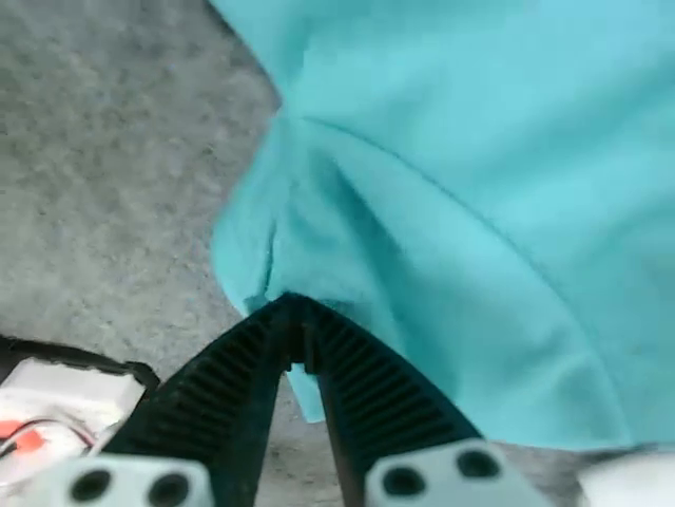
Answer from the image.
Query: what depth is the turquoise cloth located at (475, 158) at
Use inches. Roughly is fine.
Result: 4
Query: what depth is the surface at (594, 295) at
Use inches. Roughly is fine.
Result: 5
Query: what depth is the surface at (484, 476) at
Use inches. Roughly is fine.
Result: 3
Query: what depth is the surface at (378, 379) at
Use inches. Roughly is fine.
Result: 4
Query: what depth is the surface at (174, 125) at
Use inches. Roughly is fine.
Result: 5
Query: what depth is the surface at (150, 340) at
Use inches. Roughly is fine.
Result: 7
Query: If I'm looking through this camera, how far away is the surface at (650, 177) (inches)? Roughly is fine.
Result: 4
